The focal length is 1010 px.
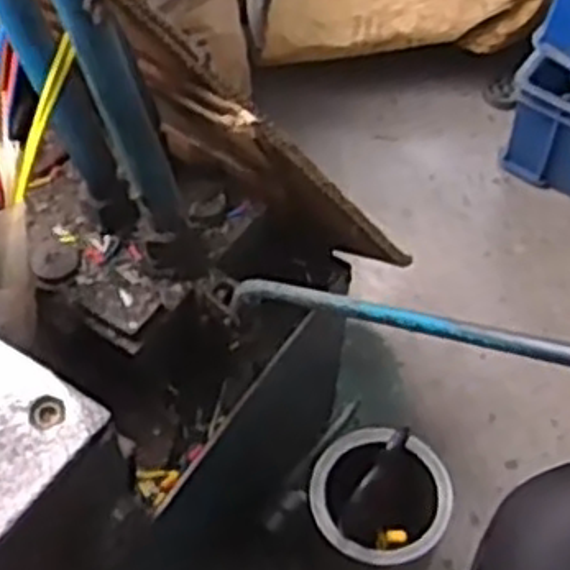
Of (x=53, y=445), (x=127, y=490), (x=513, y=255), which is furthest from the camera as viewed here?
(x=513, y=255)

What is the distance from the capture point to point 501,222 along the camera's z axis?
126.5 centimetres

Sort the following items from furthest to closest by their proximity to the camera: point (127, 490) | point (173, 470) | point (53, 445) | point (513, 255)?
point (513, 255), point (173, 470), point (127, 490), point (53, 445)

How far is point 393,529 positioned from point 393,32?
0.712m

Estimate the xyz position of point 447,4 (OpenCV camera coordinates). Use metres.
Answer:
(0.212, -0.365, 1.300)

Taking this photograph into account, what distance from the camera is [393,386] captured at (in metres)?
1.110

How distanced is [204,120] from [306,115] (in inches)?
25.91

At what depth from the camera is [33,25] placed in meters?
0.641

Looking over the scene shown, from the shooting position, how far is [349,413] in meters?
1.070

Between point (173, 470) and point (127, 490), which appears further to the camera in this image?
point (173, 470)

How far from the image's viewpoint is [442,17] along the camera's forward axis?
4.271 feet

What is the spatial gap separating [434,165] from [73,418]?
2.773ft

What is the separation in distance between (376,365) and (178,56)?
48.5 centimetres

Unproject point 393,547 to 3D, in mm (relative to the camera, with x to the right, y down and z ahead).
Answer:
(90, 215, 829)

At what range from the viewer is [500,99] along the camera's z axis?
1.376 metres

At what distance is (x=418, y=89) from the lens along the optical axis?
4.613ft

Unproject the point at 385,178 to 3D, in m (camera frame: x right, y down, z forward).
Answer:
(0.132, -0.140, 1.315)

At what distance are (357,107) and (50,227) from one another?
714 mm

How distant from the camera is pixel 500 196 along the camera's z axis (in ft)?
4.225

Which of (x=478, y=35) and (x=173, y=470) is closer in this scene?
(x=173, y=470)

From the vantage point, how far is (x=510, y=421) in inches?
42.43

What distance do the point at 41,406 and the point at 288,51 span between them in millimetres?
861
